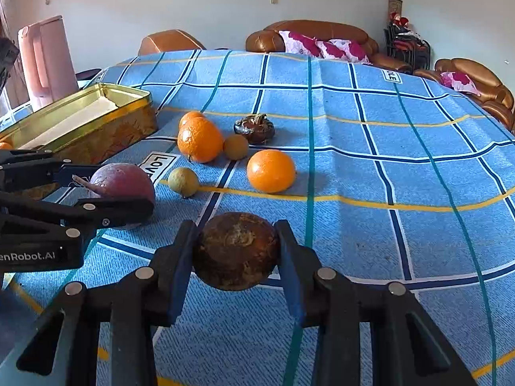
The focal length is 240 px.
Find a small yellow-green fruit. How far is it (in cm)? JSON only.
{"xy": [182, 179], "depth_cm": 19.9}
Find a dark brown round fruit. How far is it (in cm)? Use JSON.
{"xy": [235, 251], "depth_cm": 9.8}
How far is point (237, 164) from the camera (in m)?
0.24
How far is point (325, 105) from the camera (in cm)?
33.2
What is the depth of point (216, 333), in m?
0.11
